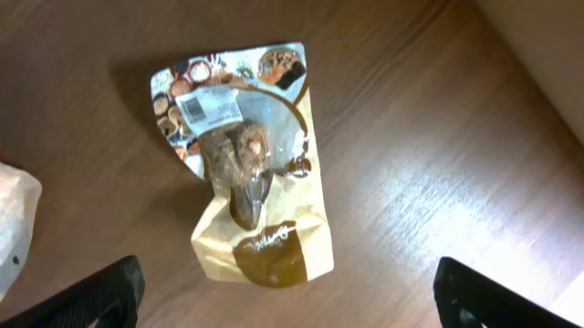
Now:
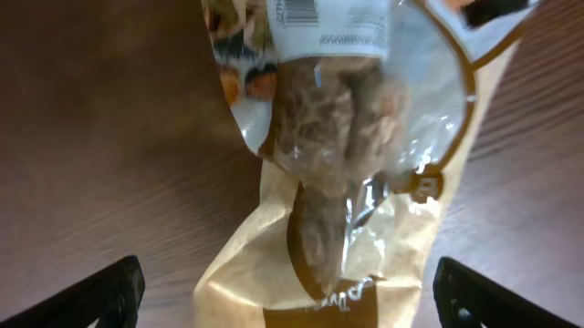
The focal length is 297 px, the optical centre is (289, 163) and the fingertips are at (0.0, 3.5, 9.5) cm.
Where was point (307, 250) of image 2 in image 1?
[241, 214]
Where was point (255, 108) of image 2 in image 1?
[195, 159]
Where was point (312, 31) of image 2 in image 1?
[204, 122]
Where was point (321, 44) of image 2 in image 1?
[209, 125]
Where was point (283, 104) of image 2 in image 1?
[205, 153]
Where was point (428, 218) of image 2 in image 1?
[310, 184]
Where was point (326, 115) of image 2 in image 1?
[220, 150]
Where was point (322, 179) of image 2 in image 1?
[232, 178]
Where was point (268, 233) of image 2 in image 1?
[221, 212]
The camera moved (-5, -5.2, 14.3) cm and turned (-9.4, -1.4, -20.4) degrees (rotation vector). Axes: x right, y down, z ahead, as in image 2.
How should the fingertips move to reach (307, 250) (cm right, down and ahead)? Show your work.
In image 1: (241, 214)
Lens distortion: small
Without the rotation = (241, 214) rotated by (9.4, 1.4, 20.4) degrees = (243, 147)
Shift in y = 147 − 250 = -103 px
Pixels from centre = 147 − 163 = -16 px
Depth = (focal length × move down − pixels from centre × move ahead) / shift = (297 × (-5.2) − (-16) × 14.3) / (-103) = (-1544.4 − (-228.8)) / (-103) = -1315.6 / (-103) = 12.8 cm
Right of the camera = (x − centre x) × depth / focal length = (307 − 289) × 12.8 / 297 = 0.8 cm
Down from the camera = (y − centre y) × depth / focal length = (250 − 163) × 12.8 / 297 = 3.7 cm
Offset = (right, down, depth) − fingertips = (0.8, 3.7, 12.8) − (0.0, 3.5, 9.5) = (0.8, 0.2, 3.3) cm
Between the fingers? no
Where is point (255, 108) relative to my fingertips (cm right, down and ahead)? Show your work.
In image 1: (195, 159)
Lens distortion: small
Without the rotation = (195, 159) rotated by (9.4, 1.4, 20.4) degrees = (217, 79)
Shift in x = 217 − 255 = -38 px
Pixels from centre = 217 − 289 = -72 px
Depth = (focal length × move right − pixels from centre × move ahead) / shift = (297 × (-5) − (-72) × 14.3) / (-38) = (-1485 − (-1029.6)) / (-38) = -455.4 / (-38) = 12.0 cm
Right of the camera = (x − centre x) × depth / focal length = (255 − 289) × 12.0 / 297 = -1.4 cm
Down from the camera = (y − centre y) × depth / focal length = (108 − 163) × 12.0 / 297 = -2.2 cm
Offset = (right, down, depth) − fingertips = (-1.4, -2.2, 12.0) − (0.0, 3.5, 9.5) = (-1.4, -5.7, 2.5) cm
Between the fingers? no
